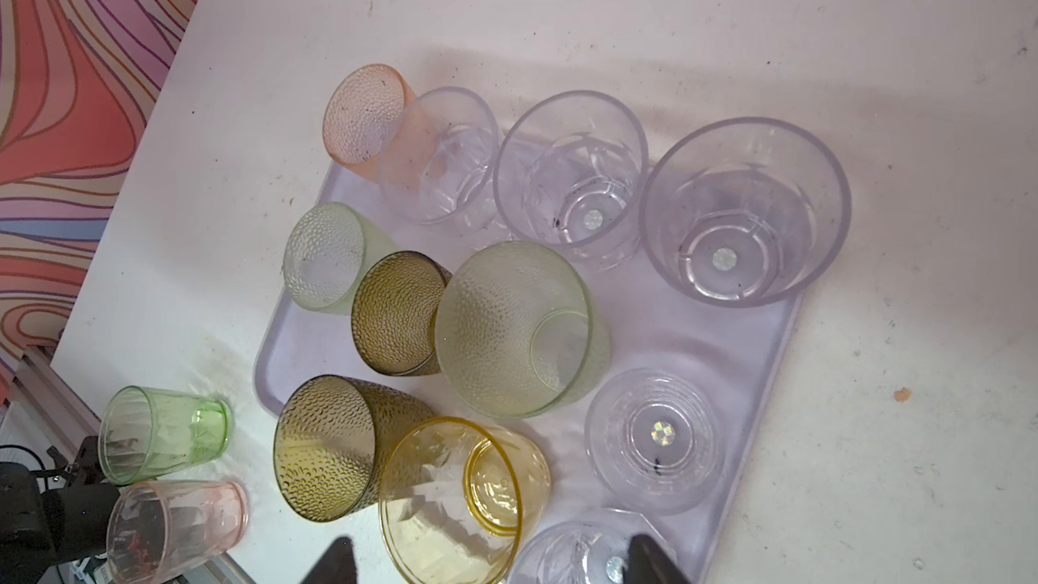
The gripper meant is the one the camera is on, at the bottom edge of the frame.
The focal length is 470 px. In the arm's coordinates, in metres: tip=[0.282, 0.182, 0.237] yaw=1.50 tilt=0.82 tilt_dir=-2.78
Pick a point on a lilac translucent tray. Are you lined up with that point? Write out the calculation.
Lilac translucent tray: pixel (720, 347)
Going straight down, the gripper lands at: (622, 469)
Error right in the image: about 0.063 m
Error up in the image: about 0.066 m
Image right, in the arm's axes = (cos(yaw), sin(yaw)) = (cos(1.50), sin(1.50)) = (0.071, 0.997)
Image up, in the arm's axes = (-sin(yaw), cos(yaw)) = (-0.997, 0.071)
Move = error right * image right + error up * image up = 0.063 * (0.071, 0.997) + 0.066 * (-0.997, 0.071) = (-0.061, 0.067) m
New position = tip + move = (0.282, 0.182) + (-0.061, 0.067) = (0.221, 0.249) m
Distance to move = sqrt((-0.061)^2 + 0.067^2) = 0.091 m
Lined up (within 0.02 m)? 0.091 >= 0.02, so no
